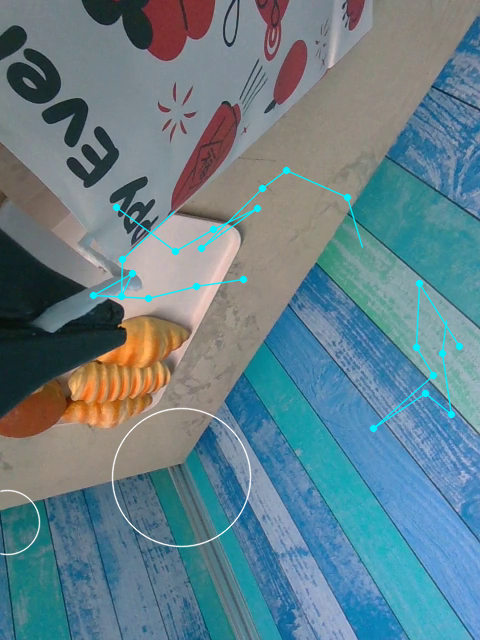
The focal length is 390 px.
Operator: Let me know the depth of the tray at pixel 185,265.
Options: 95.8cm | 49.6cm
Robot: 49.6cm
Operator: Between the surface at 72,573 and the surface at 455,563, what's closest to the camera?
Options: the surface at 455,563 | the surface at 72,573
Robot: the surface at 455,563
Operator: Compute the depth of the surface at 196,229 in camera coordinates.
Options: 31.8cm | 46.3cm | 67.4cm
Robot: 46.3cm
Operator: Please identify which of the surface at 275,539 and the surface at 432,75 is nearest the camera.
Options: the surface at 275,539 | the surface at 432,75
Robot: the surface at 432,75
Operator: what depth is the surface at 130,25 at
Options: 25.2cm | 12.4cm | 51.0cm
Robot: 12.4cm
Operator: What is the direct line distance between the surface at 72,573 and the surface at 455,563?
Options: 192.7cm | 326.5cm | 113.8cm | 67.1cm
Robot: 67.1cm
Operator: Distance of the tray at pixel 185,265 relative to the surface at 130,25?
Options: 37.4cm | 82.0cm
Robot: 37.4cm
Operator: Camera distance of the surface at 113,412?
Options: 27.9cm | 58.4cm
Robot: 58.4cm
